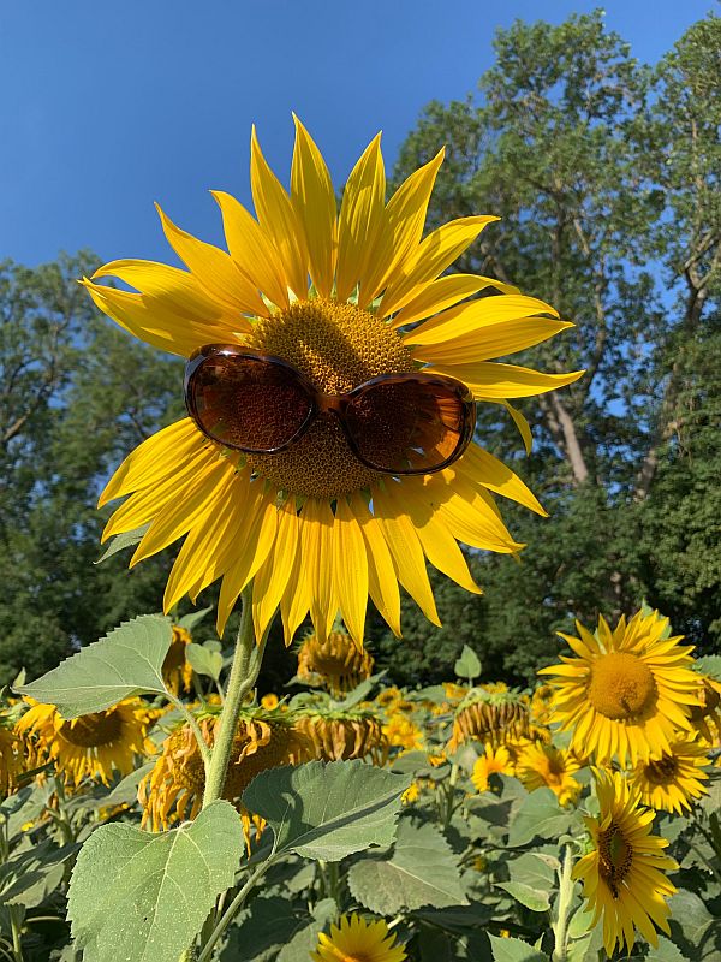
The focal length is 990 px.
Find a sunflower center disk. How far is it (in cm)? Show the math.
Pixel: (332, 372)
Edge pixels: (315, 497), (337, 304)
Size in pixels = √((337 − 315)² + (497 − 304)²) = 194 px
True size ≈ 9.9 cm
Depth = focal length × true size ÷ size in pixels = 990 × 9.9 ÷ 194 = 50.5 cm
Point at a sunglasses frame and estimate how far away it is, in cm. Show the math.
Pixel: (332, 402)
Edge pixels: (185, 378), (474, 426)
Size in pixels = √((474 − 185)² + (426 − 378)²) = 293 px
True size ≈ 14.4 cm
Depth = focal length × true size ÷ size in pixels = 990 × 14.4 ÷ 293 = 48.7 cm
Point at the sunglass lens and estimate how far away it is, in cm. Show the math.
Pixel: (407, 425)
Edge pixels: (346, 423), (466, 426)
Size in pixels = √((466 − 346)² + (426 − 423)²) = 120 px
True size ≈ 6.1 cm
Depth = focal length × true size ÷ size in pixels = 990 × 6.1 ÷ 120 = 50.3 cm
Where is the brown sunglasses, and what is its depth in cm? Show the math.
Pixel: (296, 402)
Edge pixels: (185, 387), (471, 431)
Size in pixels = √((471 − 185)² + (431 − 387)²) = 289 px
True size ≈ 14.4 cm
Depth = focal length × true size ÷ size in pixels = 990 × 14.4 ÷ 289 = 49.3 cm
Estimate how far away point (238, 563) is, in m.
0.511
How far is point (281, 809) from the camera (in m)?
0.466
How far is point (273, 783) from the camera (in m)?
0.477
